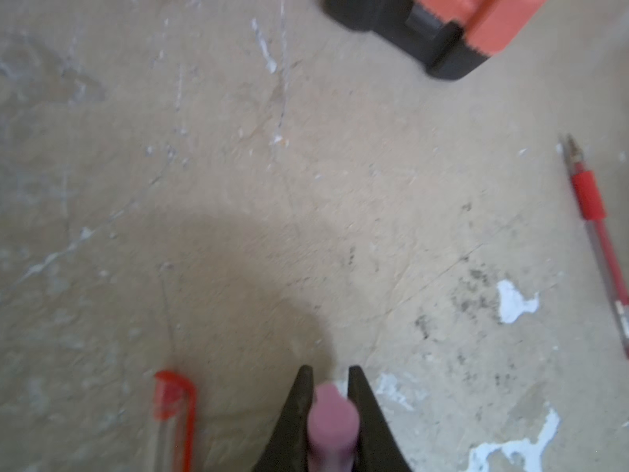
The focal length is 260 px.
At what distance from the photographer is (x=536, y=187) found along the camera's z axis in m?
0.155

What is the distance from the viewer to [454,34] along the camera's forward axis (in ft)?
0.389

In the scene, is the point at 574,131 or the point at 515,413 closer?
the point at 515,413

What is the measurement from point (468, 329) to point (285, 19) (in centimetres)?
16.7

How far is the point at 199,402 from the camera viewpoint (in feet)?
0.306

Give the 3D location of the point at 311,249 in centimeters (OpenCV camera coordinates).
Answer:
(-0.1, 0.5, 11.2)

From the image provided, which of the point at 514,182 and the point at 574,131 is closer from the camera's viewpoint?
the point at 514,182

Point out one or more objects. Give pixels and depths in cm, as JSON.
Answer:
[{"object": "red cap", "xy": [174, 392], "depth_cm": 8.9}, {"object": "pink cap", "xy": [331, 421], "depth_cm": 6.4}, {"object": "table", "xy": [239, 164], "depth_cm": 11.1}]

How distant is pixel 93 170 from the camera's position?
97 millimetres

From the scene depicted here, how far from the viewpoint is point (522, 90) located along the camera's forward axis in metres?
0.167

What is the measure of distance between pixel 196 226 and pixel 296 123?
0.060 meters

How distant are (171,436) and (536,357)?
0.170 metres

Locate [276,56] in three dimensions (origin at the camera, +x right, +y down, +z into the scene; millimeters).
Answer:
(-17, -78, 124)

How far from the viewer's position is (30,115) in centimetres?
9.5

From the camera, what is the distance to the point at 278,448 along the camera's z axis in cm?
6.2

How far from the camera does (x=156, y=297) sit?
0.096 m

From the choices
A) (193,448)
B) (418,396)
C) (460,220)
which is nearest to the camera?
(193,448)

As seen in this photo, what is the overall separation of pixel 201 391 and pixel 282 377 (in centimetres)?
2.8
